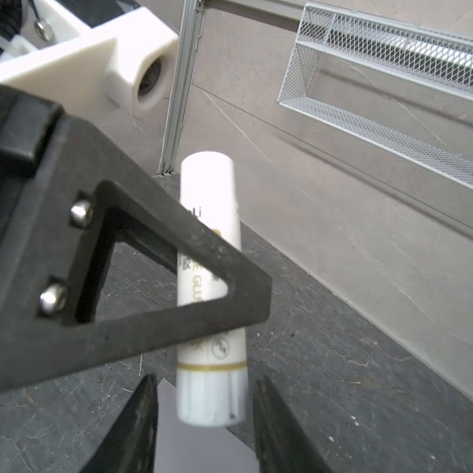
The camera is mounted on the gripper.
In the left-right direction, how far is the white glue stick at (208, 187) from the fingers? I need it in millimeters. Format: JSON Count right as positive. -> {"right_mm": 2}
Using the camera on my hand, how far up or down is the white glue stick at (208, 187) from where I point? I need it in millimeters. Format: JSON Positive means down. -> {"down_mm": -55}
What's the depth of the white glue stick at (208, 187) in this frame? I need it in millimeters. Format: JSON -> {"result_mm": 104}
